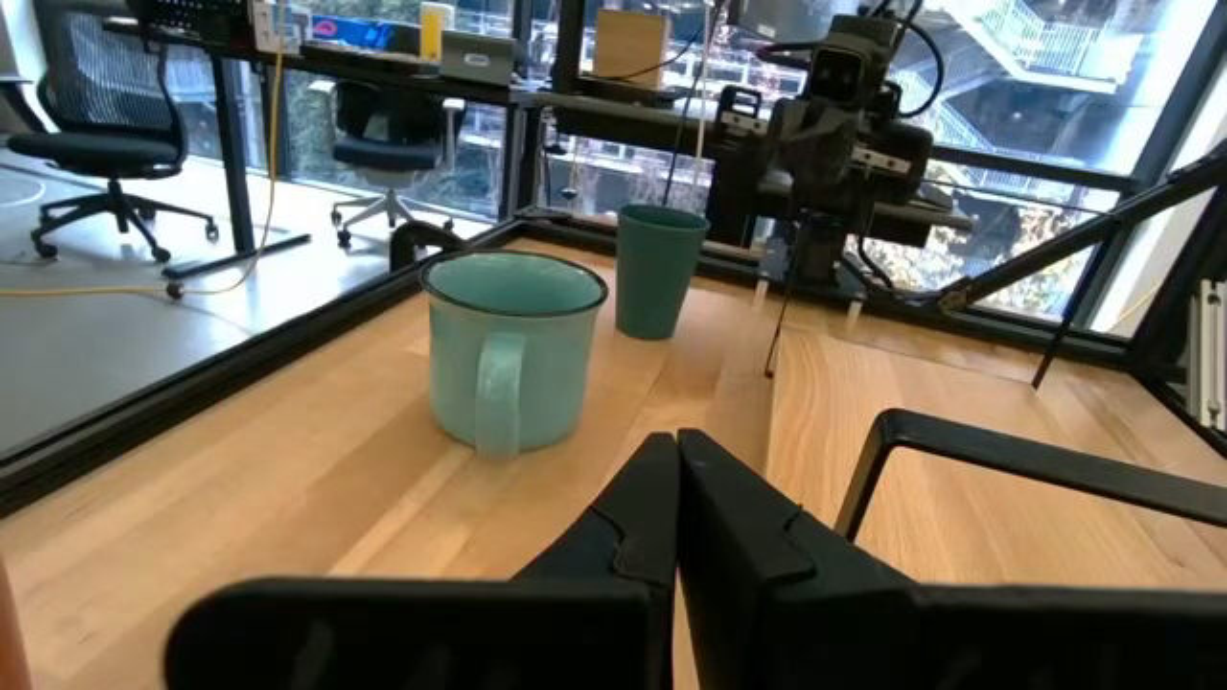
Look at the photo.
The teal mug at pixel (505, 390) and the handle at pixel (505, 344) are 2.6 cm apart.
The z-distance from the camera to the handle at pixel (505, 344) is 33.2 cm.
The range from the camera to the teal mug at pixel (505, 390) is 32.2 cm.
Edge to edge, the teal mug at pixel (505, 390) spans 9.4 cm.
